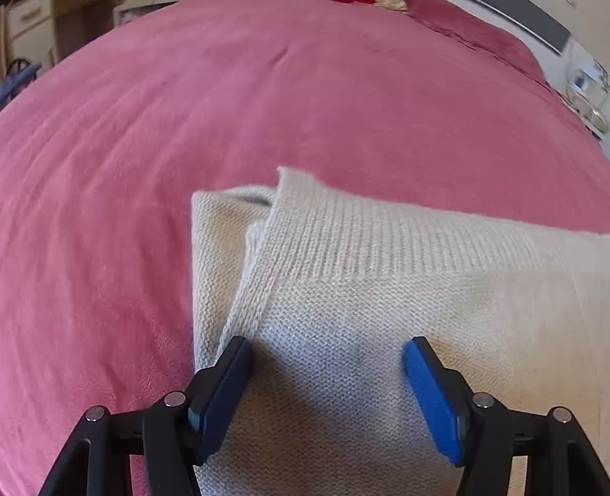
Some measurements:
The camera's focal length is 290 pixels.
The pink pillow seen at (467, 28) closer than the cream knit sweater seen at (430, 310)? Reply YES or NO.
NO
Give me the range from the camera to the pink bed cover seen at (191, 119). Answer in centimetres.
21.2 centimetres
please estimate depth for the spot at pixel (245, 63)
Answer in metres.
0.292 metres
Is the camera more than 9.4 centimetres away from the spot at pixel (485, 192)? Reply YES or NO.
YES
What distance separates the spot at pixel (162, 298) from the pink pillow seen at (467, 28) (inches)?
55.4 inches
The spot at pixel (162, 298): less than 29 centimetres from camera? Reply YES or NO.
YES
